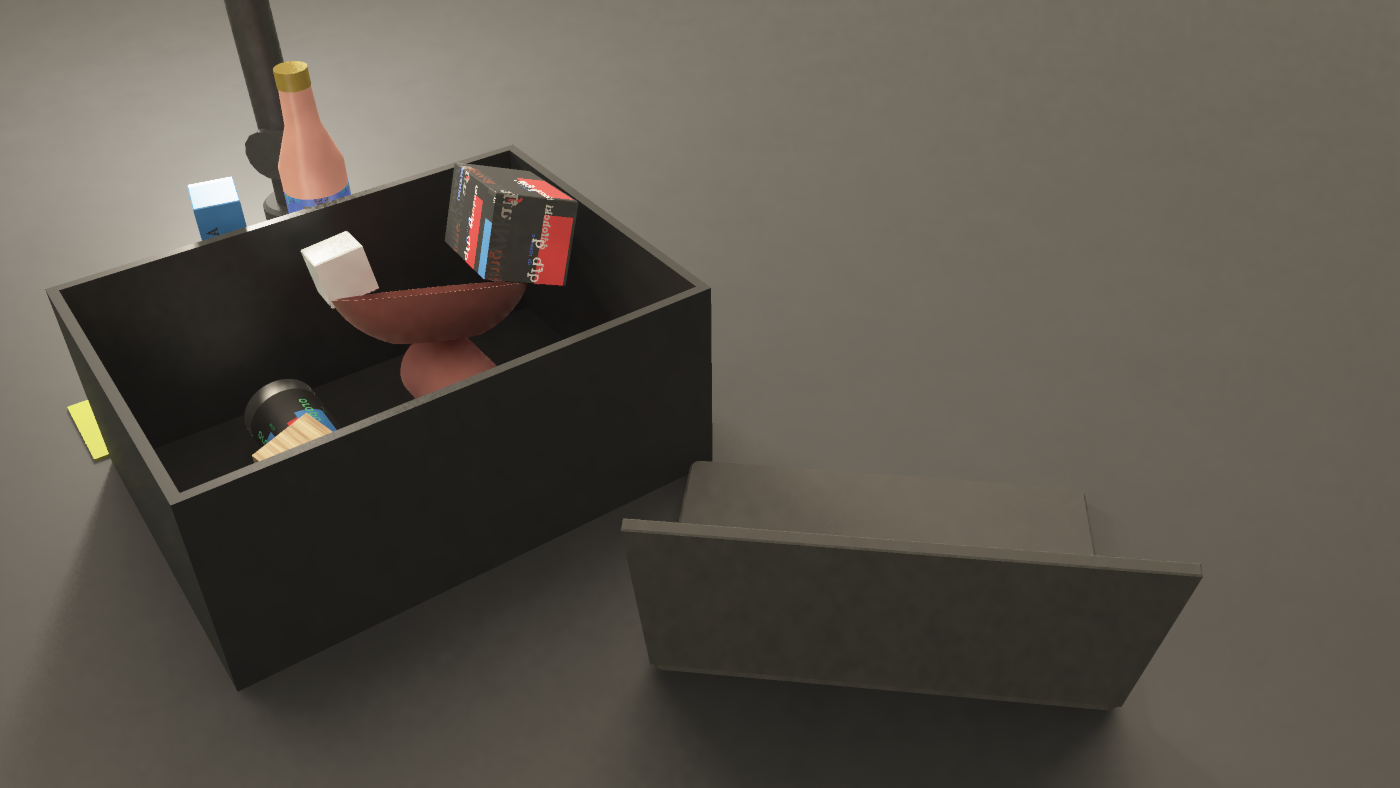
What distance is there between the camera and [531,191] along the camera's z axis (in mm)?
967

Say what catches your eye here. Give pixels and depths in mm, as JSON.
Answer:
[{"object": "bowl", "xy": [431, 311], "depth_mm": 919}, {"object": "box", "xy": [510, 225], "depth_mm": 946}]

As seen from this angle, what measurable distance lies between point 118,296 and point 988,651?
0.698 meters

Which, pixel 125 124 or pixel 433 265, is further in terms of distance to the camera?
pixel 125 124

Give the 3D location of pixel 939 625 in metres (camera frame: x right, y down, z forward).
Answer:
(0.143, 0.138, 0.750)

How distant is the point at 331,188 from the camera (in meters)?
1.167

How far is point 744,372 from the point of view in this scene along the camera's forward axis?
1.134 metres

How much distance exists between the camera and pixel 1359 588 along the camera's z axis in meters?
0.913

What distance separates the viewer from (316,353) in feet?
3.615

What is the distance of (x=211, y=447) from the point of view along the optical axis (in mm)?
1054

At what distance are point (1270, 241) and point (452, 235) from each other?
844 millimetres

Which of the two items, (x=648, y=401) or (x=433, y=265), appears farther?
(x=433, y=265)

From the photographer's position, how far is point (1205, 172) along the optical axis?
143.0cm

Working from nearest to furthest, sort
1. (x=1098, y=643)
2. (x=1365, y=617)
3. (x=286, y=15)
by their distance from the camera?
1. (x=1098, y=643)
2. (x=1365, y=617)
3. (x=286, y=15)

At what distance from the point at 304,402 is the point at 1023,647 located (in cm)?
57.1

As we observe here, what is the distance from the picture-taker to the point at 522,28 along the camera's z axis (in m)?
1.808

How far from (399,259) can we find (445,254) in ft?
0.146

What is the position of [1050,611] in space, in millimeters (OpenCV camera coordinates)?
(200, 124, 717)
